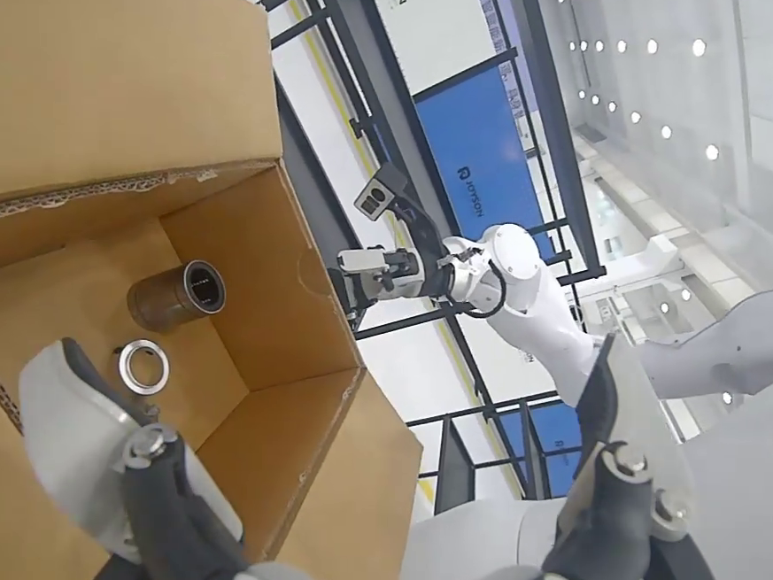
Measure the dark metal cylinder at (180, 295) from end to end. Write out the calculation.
Actual span ~ 8.6 cm
Endpoints: (131, 314), (223, 280)
Apparent span = sqrt((223 - 131)**2 + (314 - 280)**2) = 98 px
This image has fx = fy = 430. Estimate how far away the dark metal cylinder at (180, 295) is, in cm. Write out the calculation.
Depth = focal length * actual span / apparent span = 430 * 8.6 / 98 = 37.7 cm
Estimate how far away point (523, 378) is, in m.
3.861
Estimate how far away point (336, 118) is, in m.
2.797
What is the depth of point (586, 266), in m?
0.999
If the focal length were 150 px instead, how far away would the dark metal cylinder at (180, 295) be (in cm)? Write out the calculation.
Depth = focal length * actual span / apparent span = 150 * 8.6 / 98 = 13.2 cm
